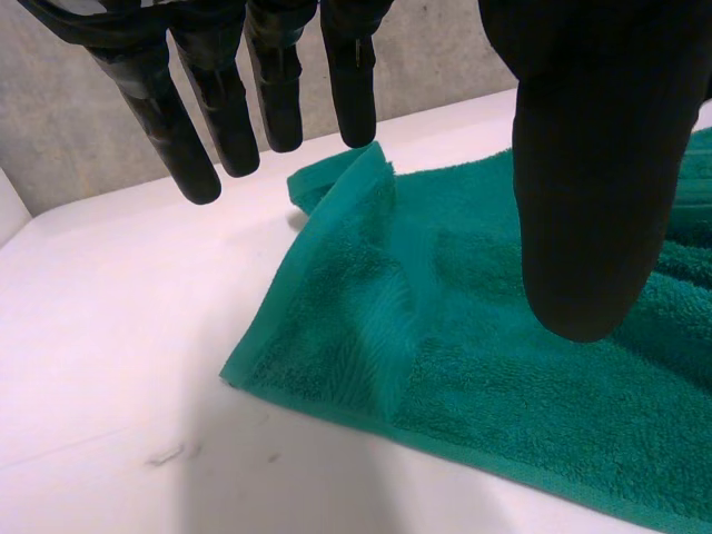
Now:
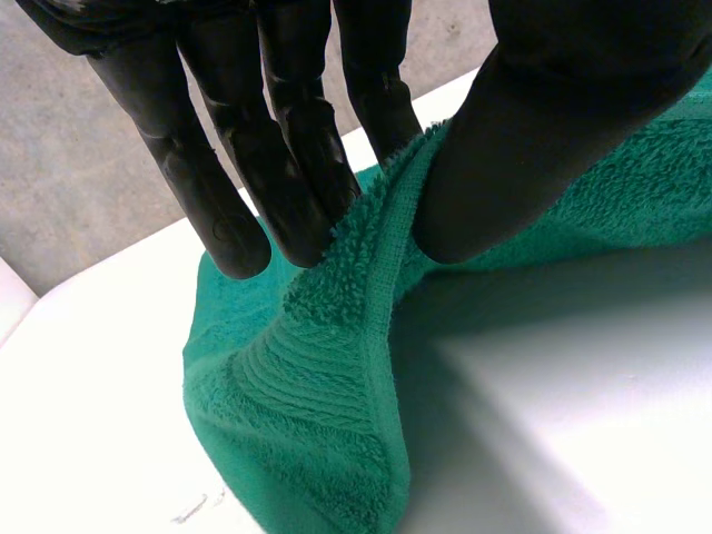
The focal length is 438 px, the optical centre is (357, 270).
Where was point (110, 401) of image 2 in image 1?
[99, 337]
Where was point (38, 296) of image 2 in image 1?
[32, 215]
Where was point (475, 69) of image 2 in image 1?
[502, 90]
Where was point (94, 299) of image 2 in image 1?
[90, 232]
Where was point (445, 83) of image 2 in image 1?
[470, 97]
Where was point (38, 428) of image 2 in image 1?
[25, 348]
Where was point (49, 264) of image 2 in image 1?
[48, 186]
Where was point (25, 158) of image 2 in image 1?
[45, 77]
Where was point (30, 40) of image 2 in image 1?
out of view
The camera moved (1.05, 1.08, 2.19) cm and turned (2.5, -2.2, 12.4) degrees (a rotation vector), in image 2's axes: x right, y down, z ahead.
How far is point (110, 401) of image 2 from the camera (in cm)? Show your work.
In image 1: (99, 337)
Lens distortion: small
With the camera's turn undone = (99, 337) rotated by (-2.5, 2.2, -12.4) degrees = (141, 407)
Disparity in x = 141 - 110 = 31 px
Pixels from centre = 141 - 357 = -216 px
Depth = (focal length * move right - pixels from centre * move ahead) / disparity = (438 * 1.05 - (-216) * 2.19) / 31 = (459.9 - (-473.04)) / 31 = 932.94 / 31 = 30.1 cm
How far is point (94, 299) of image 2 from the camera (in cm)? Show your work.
In image 1: (90, 232)
Lens distortion: small
With the camera's turn undone = (90, 232) rotated by (-2.5, 2.2, -12.4) degrees = (113, 307)
Disparity in x = 113 - 94 = 19 px
Pixels from centre = 113 - 357 = -244 px
Depth = (focal length * move right - pixels from centre * move ahead) / disparity = (438 * 1.05 - (-244) * 2.19) / 19 = (459.9 - (-534.36)) / 19 = 994.26 / 19 = 52.3 cm
